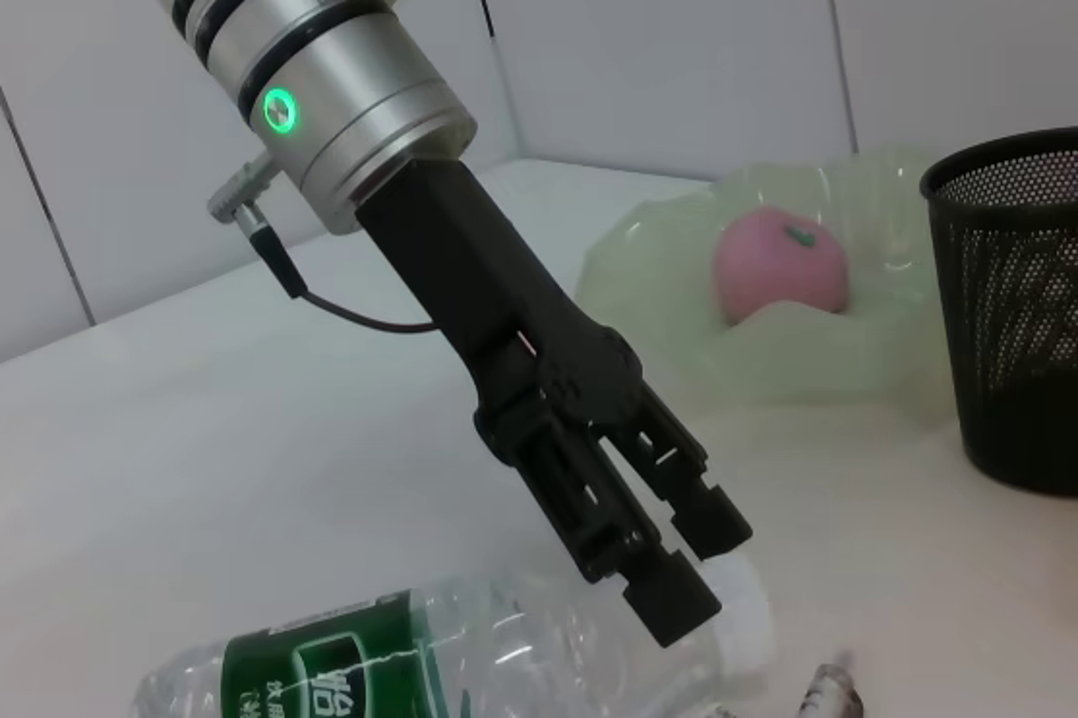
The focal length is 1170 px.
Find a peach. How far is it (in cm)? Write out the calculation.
Location: (782, 264)
Edges: (714, 270), (845, 254)
Apparent size = sqrt((845 - 714)^2 + (270 - 254)^2) = 132 px
Physical size: about 6.1 cm
Depth = focal length * physical size / apparent size = 1170 * 6.1 / 132 = 54.1 cm
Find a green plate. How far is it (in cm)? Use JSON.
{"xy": [653, 283], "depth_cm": 59.3}
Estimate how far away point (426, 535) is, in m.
0.479
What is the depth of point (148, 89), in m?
0.925
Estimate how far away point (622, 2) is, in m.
0.860
